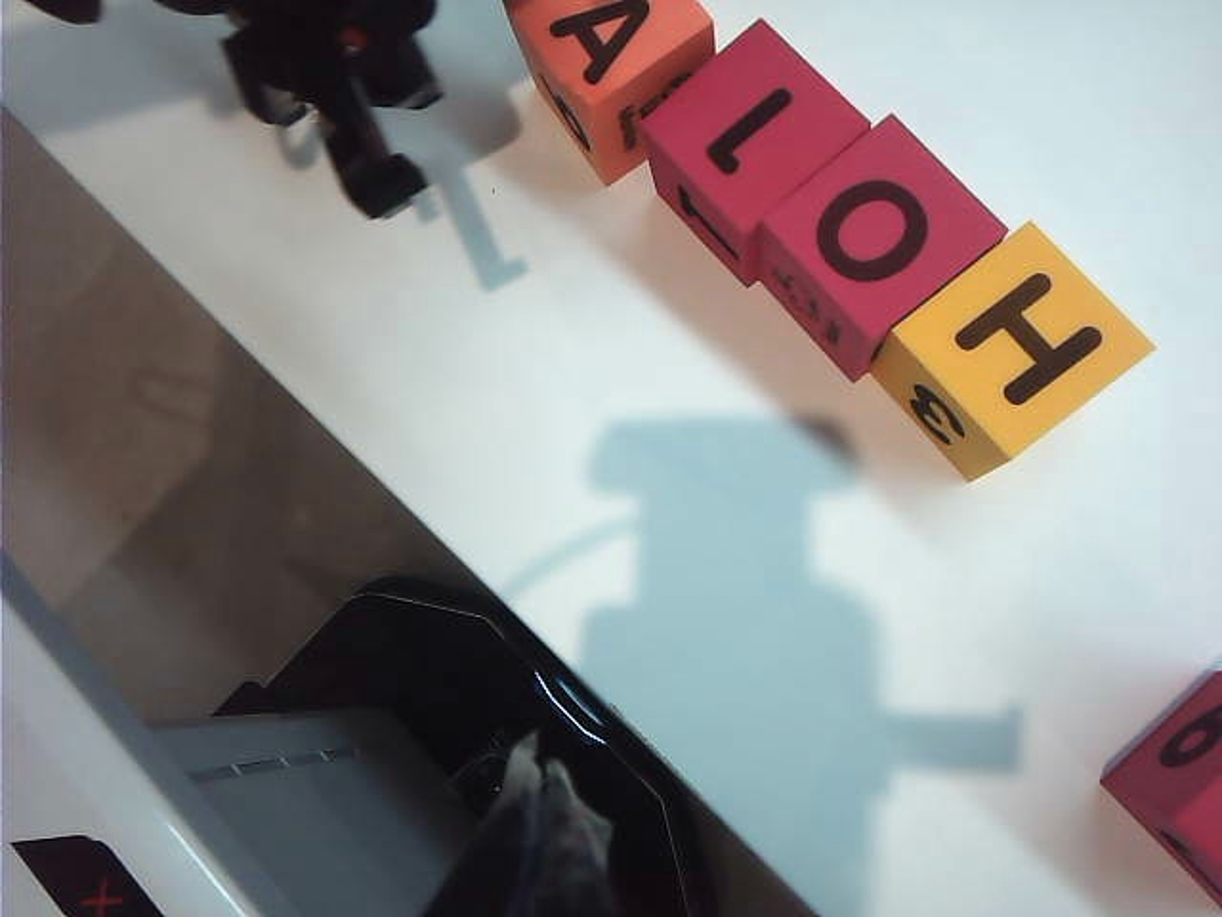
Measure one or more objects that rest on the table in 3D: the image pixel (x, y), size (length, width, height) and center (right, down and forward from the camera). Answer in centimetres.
yellow letter block: [1020, 339]; [5.3, 4.8, 5.2]; [11.6, -2.8, 26.6] cm
red letter block: [884, 224]; [5.3, 4.9, 5.3]; [8.1, -6.2, 27.6] cm
red letter block: [757, 121]; [5.4, 5.0, 5.2]; [4.6, -9.5, 28.7] cm

